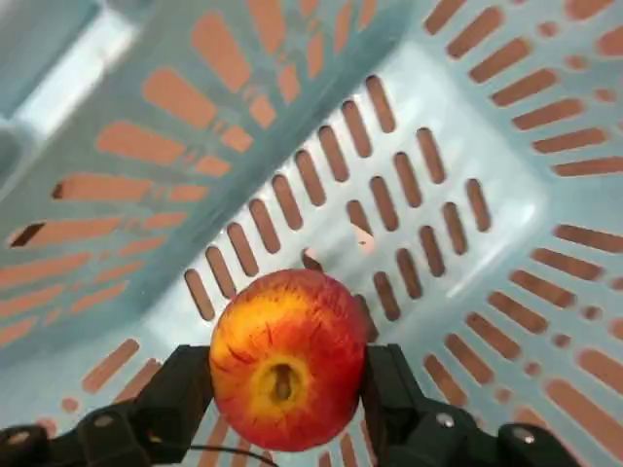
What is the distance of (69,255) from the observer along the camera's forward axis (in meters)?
0.138

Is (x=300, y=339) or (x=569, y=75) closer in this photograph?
(x=300, y=339)

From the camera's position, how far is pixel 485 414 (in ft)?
0.596

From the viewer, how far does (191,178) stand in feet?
0.594

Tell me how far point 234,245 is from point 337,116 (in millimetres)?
109

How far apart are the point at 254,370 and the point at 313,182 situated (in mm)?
151

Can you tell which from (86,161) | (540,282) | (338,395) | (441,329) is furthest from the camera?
(441,329)

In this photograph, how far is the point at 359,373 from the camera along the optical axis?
0.129 m

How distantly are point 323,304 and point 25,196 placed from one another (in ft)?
0.293

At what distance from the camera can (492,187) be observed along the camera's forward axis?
0.250m

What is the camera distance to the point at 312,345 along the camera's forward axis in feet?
0.393

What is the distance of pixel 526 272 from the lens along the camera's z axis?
22.8 cm

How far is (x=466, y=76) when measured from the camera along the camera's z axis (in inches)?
8.72

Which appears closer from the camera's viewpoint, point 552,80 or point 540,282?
point 552,80

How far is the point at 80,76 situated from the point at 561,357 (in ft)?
0.687

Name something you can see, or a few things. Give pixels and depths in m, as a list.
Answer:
- red apple (288, 359): 0.119 m

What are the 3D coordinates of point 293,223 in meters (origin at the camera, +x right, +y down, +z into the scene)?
(-0.014, -0.009, 0.251)

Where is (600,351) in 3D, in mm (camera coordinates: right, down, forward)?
(123, 49, 161)
